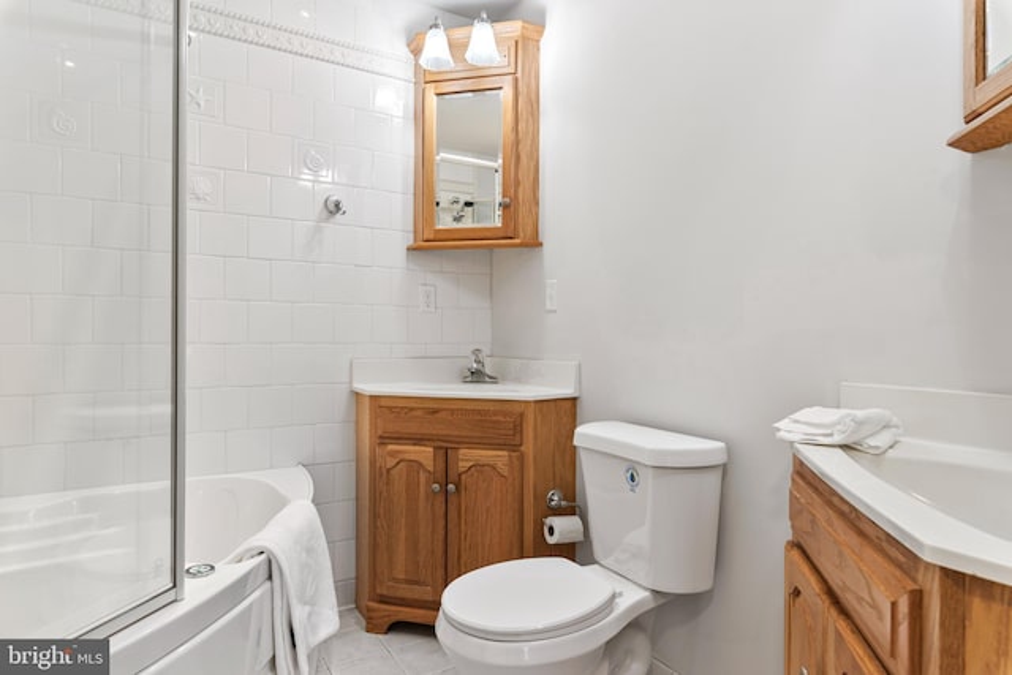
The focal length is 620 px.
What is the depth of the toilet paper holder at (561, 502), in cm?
219.2
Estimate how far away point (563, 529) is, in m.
2.10
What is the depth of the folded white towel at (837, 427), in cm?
123.5
